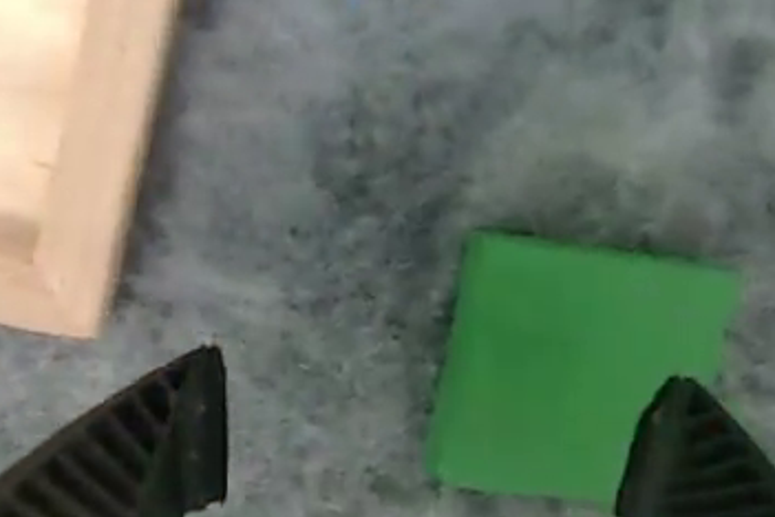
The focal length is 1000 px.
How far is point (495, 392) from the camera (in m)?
0.135
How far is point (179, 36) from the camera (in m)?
0.136
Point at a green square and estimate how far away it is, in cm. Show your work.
Position in the image: (568, 341)
Edge pixels: (561, 498), (604, 250)
Span in the image = √((604 − 561)² + (498 − 250)²) = 252 px
Actual span ≈ 3.5 cm
Depth = focal length × actual span / span in the image = 1000 × 3.5 / 252 = 13.9 cm
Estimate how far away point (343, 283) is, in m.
0.142
